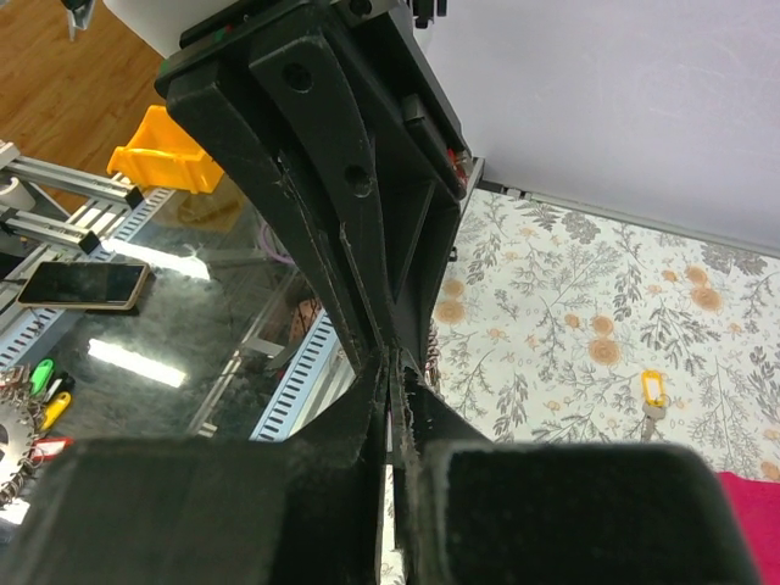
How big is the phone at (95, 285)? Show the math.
True span: about 16.9 cm
Edge pixels: (26, 283), (142, 287)
Span in pixels = sqrt((142 - 26)^2 + (287 - 283)^2) = 116 px
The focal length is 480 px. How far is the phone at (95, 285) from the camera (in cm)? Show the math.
Depth = focal length * true span / span in pixels = 480 * 16.9 / 116 = 69.9 cm
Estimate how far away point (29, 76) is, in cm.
162.4
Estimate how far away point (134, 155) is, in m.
0.738
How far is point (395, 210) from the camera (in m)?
0.176
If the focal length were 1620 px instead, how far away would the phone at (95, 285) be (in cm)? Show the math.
Depth = focal length * true span / span in pixels = 1620 * 16.9 / 116 = 236.0 cm
